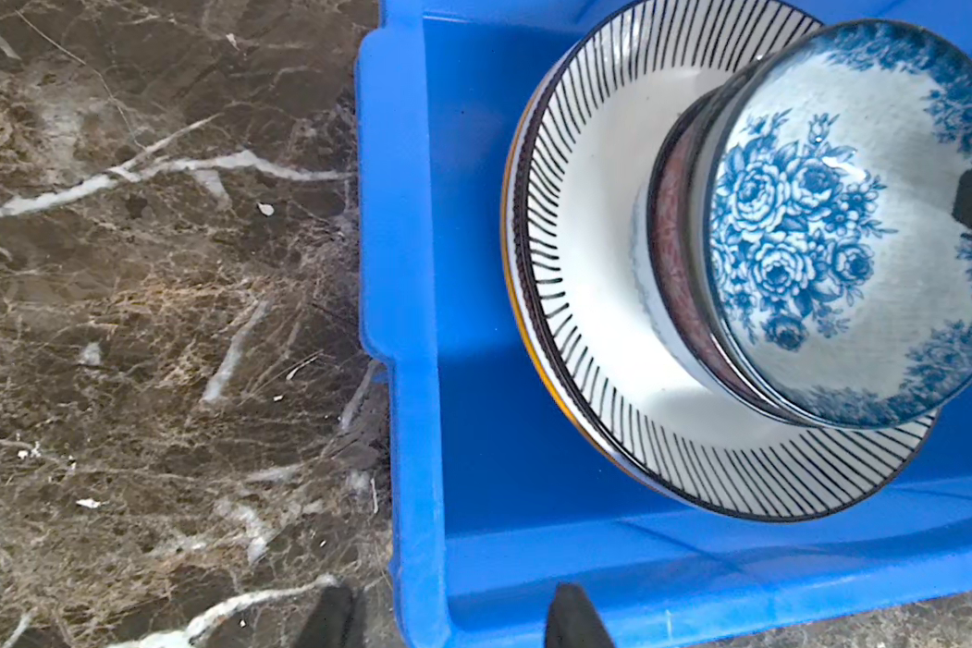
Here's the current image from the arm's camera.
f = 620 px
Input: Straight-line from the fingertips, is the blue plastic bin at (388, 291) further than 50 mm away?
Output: yes
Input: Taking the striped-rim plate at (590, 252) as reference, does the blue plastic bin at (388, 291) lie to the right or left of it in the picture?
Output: left
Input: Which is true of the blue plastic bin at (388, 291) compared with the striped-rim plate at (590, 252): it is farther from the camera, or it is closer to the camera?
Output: closer
